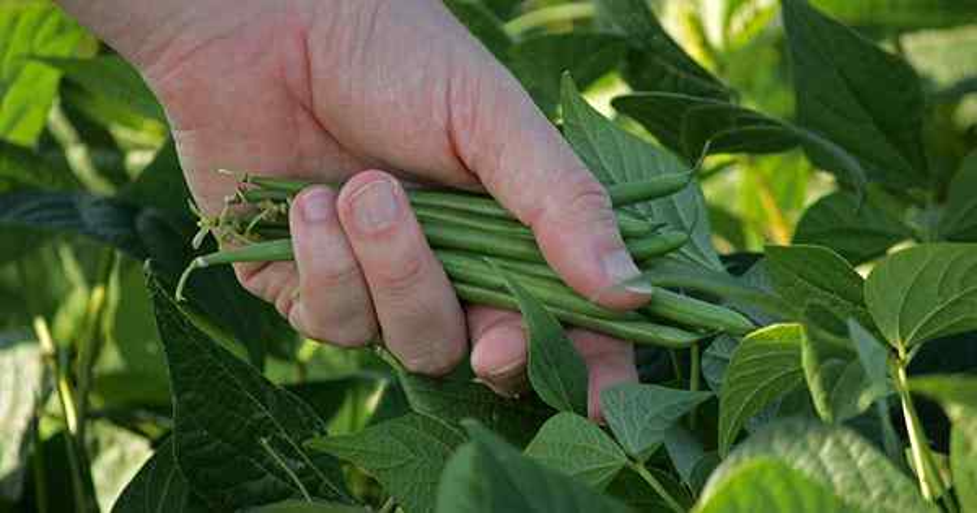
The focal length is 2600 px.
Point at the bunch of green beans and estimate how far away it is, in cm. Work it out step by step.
Location: (495, 241)
Opposite edges: (202, 217), (749, 324)
Size in the image = sqrt((749 - 202)**2 + (324 - 217)**2) = 557 px
Real size ~ 14.1 cm
Distance = focal length * real size / size in the image = 2600 * 14.1 / 557 = 65.8 cm
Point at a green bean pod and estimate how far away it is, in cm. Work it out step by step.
Location: (587, 321)
Opposite edges: (456, 289), (700, 337)
Size in the image = sqrt((700 - 456)**2 + (337 - 289)**2) = 249 px
Real size ~ 6.1 cm
Distance = focal length * real size / size in the image = 2600 * 6.1 / 249 = 63.7 cm
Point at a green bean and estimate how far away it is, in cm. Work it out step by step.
Location: (530, 246)
Opposite edges: (429, 240), (679, 246)
Size in the image = sqrt((679 - 429)**2 + (246 - 240)**2) = 250 px
Real size ~ 6.3 cm
Distance = focal length * real size / size in the image = 2600 * 6.3 / 250 = 65.5 cm
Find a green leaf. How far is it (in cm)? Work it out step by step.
Location: (635, 166)
Opposite edges: (562, 98), (722, 266)
Size in the image = sqrt((722 - 562)**2 + (266 - 98)**2) = 232 px
Real size ~ 6.0 cm
Distance = focal length * real size / size in the image = 2600 * 6.0 / 232 = 67.2 cm
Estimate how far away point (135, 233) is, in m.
0.805
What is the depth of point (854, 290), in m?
0.596
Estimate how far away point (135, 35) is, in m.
0.725
